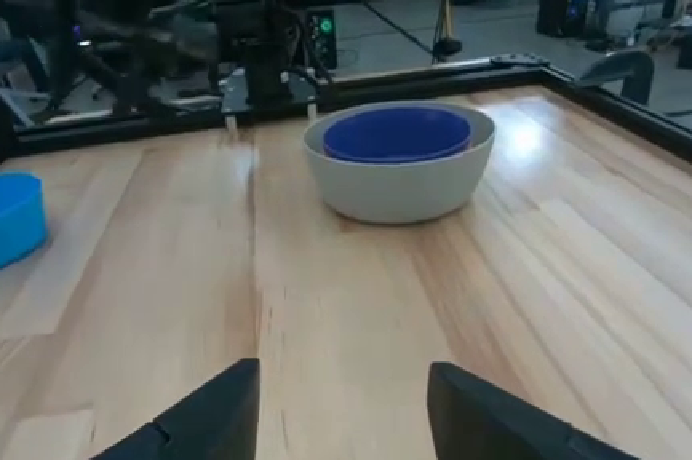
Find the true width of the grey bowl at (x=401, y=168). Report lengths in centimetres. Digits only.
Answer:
14.3
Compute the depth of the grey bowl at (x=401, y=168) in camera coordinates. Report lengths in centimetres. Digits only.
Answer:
39.2
